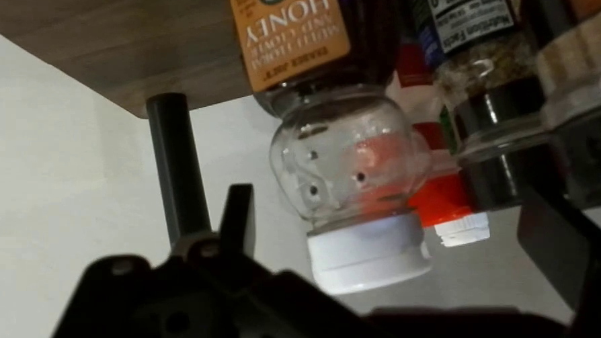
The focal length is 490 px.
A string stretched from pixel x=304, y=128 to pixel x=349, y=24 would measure thirty-seven millimetres.
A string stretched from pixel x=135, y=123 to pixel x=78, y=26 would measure two hundred sixty-eight millimetres.
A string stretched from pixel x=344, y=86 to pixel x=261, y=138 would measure three hundred nineteen millimetres.
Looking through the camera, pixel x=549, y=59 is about one hundred twenty-nine millimetres away.
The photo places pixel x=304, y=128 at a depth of one hundred sixty-one millimetres.
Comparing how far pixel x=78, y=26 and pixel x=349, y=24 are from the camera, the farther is pixel x=78, y=26.
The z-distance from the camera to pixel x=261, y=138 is four hundred seventy-seven millimetres.
